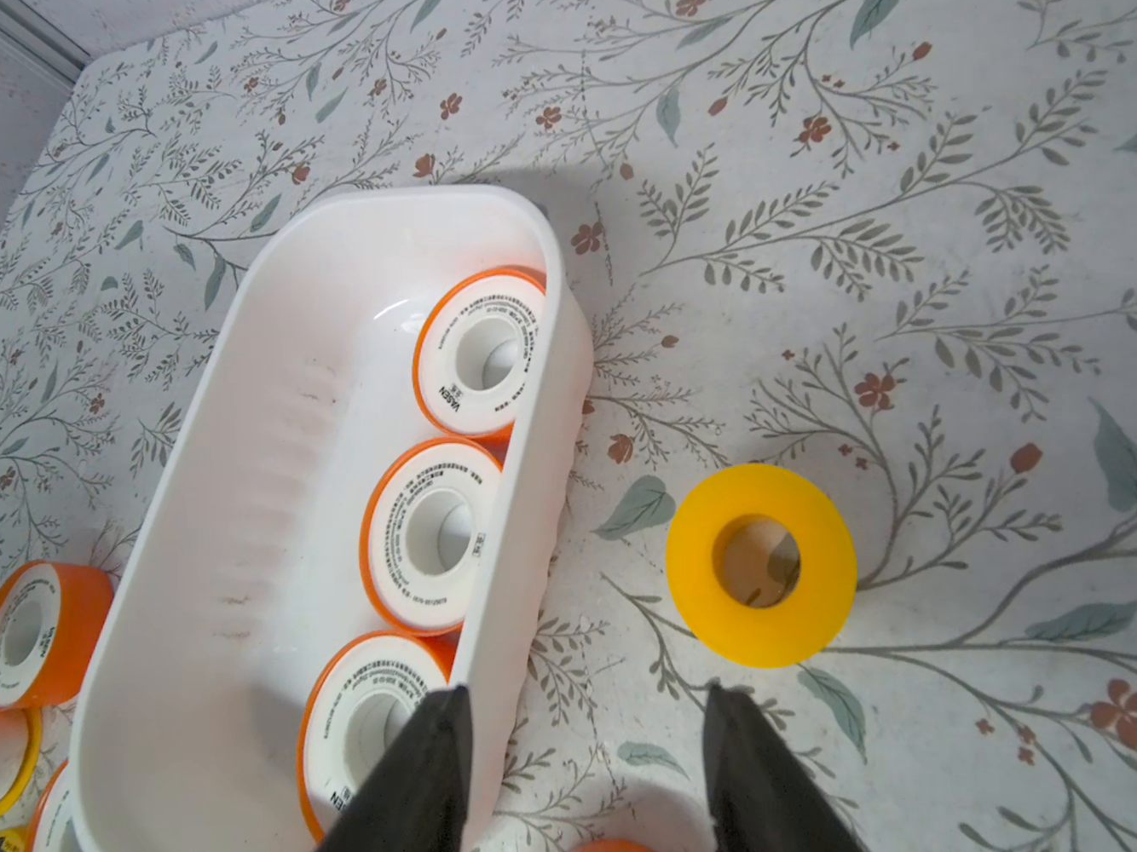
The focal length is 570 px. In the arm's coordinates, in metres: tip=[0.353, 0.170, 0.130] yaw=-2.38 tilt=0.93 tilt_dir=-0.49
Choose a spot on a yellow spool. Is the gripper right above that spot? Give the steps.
Yellow spool: pixel (762, 566)
Spot straight below the gripper: (719, 695)
Gap right in the picture: about 0.020 m
Gap up in the picture: about 0.039 m
Picture right, in the arm's axes = (cos(yaw), sin(yaw)) = (cos(-2.38), sin(-2.38)) = (-0.724, -0.690)
Picture up, in the arm's axes = (-sin(yaw), cos(yaw)) = (0.690, -0.724)
Move = gap right * picture right + gap up * picture up = 0.020 * (-0.724, -0.690) + 0.039 * (0.690, -0.724) = (0.012, -0.042) m
New position = tip + move = (0.353, 0.170) + (0.012, -0.042) = (0.365, 0.128) m
Distance to move = sqrt(0.012^2 + (-0.042)^2) = 0.044 m
Lined up (within 0.02 m)? 0.044 >= 0.02, so no
